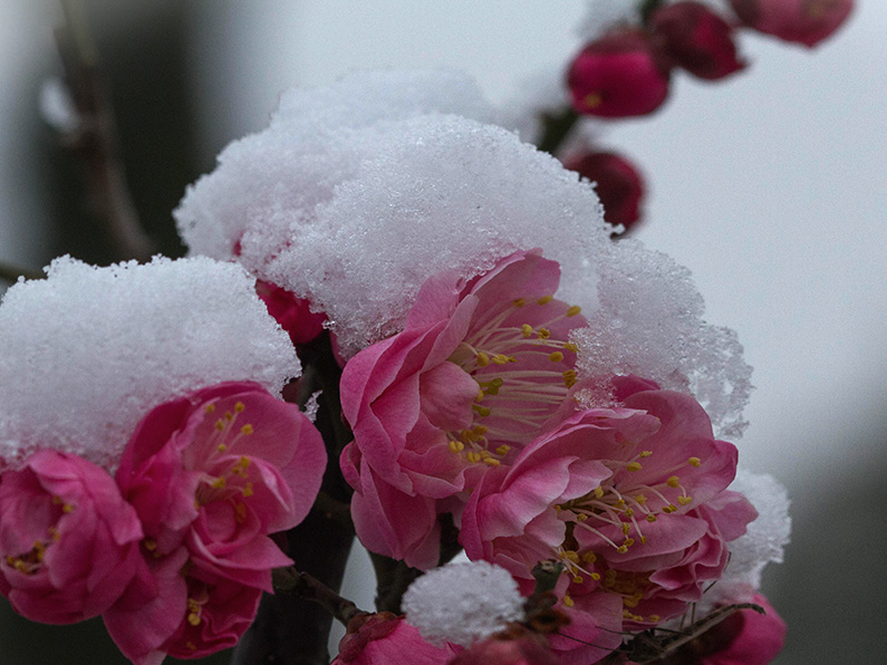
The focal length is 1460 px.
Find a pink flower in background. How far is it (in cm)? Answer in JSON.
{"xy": [453, 398], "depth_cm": 12.1}
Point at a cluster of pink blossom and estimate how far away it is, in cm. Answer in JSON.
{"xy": [545, 516], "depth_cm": 11.7}
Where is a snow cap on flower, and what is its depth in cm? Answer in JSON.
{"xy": [104, 356], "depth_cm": 11.4}
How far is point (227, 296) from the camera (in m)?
0.119
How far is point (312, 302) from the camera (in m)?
0.131
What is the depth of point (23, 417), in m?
0.111
